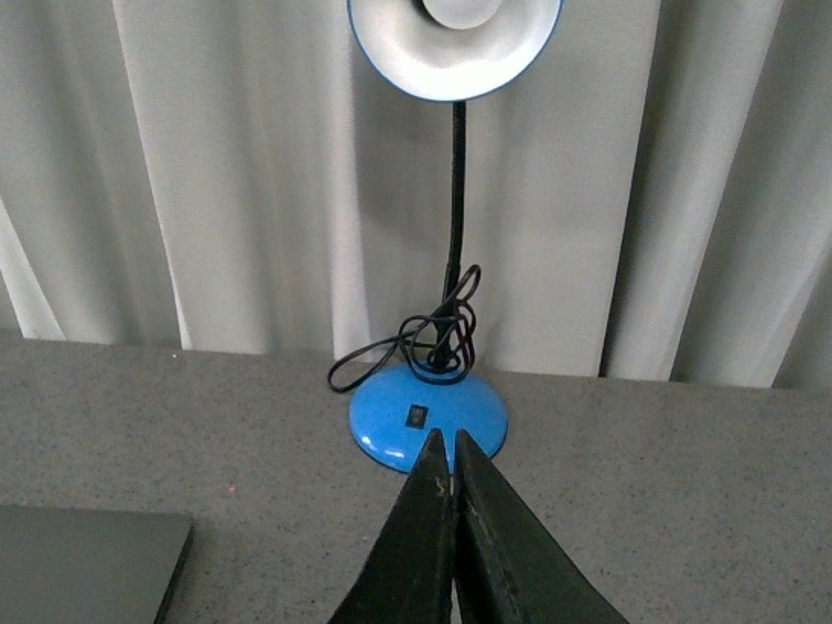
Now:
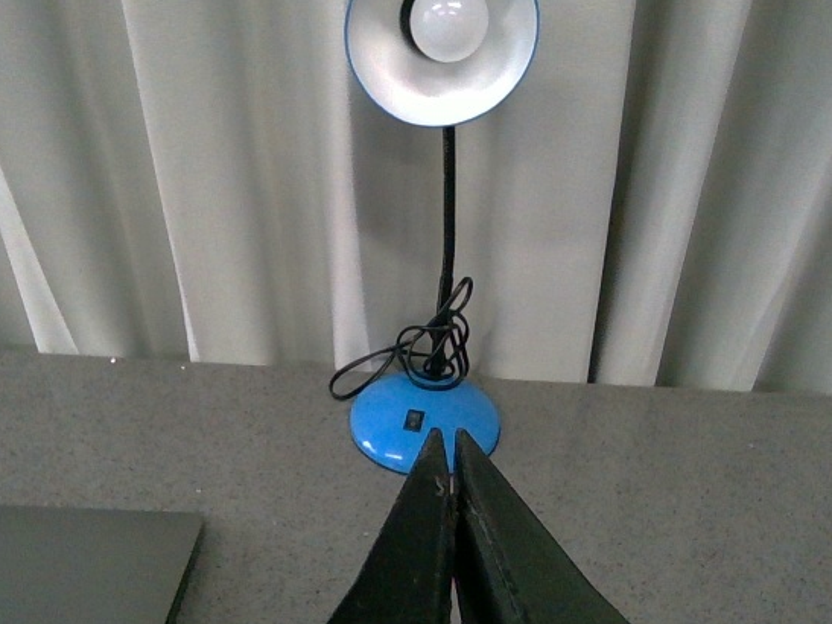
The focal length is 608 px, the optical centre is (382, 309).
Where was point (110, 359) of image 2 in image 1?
[98, 346]
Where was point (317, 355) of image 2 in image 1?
[315, 344]
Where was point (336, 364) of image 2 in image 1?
[335, 354]
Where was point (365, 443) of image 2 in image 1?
[365, 439]
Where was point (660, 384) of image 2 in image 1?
[675, 379]
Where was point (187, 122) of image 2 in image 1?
[177, 95]
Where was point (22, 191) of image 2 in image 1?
[1, 167]
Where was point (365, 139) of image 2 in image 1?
[369, 117]
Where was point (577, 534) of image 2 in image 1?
[589, 541]
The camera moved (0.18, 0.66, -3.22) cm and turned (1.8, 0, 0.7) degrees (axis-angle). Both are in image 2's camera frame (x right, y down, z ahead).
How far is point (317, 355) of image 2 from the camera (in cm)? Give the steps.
Match in image 1: (315, 344)
Lens distortion: small
With the camera's turn undone = (315, 344) rotated by (-1.8, 0, -0.7) degrees = (315, 364)
Disparity in y = 364 - 355 = 9 px, too small to triangulate
Depth by eye ~ 66.9 cm
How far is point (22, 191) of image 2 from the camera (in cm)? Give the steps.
Match in image 1: (1, 167)
Lens distortion: small
With the camera's turn undone = (1, 167) rotated by (-1.8, 0, -0.7) degrees = (2, 192)
Disparity in x = 2 - 22 = -20 px
Pixels from centre = 2 - 382 = -380 px
Depth = (focal length * move right - pixels from centre * move ahead) / disparity = (608 * 0.18 - (-380) * (-3.22)) / (-20) = (109.44 - 1223.6) / (-20) = -1114.16 / (-20) = 55.7 cm
